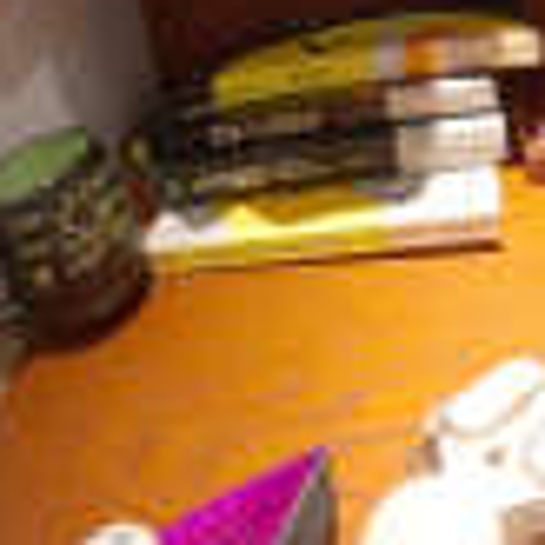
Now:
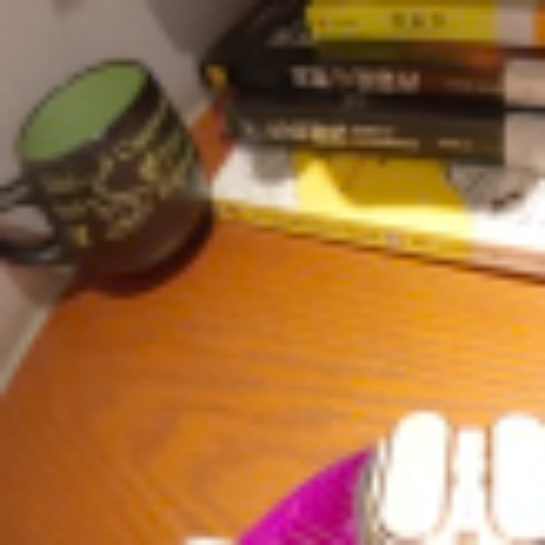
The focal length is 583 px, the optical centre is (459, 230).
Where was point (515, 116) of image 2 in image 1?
[401, 128]
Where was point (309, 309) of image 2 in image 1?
[260, 316]
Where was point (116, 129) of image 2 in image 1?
[68, 178]
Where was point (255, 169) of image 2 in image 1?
[185, 222]
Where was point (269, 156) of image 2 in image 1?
[194, 211]
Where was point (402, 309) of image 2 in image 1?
[342, 297]
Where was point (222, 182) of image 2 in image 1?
[157, 237]
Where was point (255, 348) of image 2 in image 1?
[220, 356]
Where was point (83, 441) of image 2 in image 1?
[65, 478]
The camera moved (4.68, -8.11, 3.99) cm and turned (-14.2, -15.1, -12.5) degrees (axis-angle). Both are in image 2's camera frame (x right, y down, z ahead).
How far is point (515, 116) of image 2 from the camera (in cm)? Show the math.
Match in image 1: (401, 128)
Lens distortion: small
Corrected for the turn = (401, 128) rotated by (14.2, 15.1, 12.5) degrees = (600, -27)
Disparity in y = -27 − 116 = -143 px
Pixels from centre = -27 − 230 = -257 px
Depth = (focal length × move down − pixels from centre × move ahead) ÷ disparity = (583 × (-8.11) − (-257) × 3.99) ÷ (-143) = (-4728.13 − (-1025.43)) ÷ (-143) = -3702.7 ÷ (-143) = 25.9 cm
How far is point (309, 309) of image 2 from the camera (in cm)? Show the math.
Match in image 1: (260, 316)
Lens distortion: too large to triangulate
Depth by eye ≈ 26.8 cm
